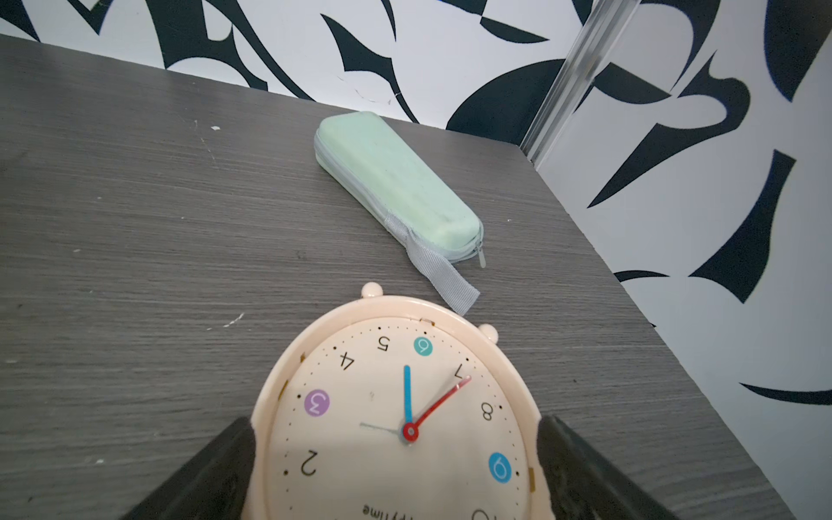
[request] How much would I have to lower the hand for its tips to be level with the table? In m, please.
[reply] The drop is 0.059 metres.
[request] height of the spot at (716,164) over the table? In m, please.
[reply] It's 0.102 metres up.
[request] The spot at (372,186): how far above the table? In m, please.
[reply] It's 0.034 metres up.
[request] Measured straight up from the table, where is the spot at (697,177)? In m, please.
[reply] Its height is 0.086 metres.
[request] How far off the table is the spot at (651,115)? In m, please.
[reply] Its height is 0.107 metres.
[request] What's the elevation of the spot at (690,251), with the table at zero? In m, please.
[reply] Its height is 0.037 metres.
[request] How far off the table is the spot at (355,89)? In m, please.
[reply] It's 0.018 metres up.
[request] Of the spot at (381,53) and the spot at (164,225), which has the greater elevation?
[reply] It's the spot at (381,53).
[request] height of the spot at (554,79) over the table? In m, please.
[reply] Its height is 0.090 metres.
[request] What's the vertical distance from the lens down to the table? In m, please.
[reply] The camera is at 0.158 metres.
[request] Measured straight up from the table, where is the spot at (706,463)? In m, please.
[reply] Its height is 0.000 metres.
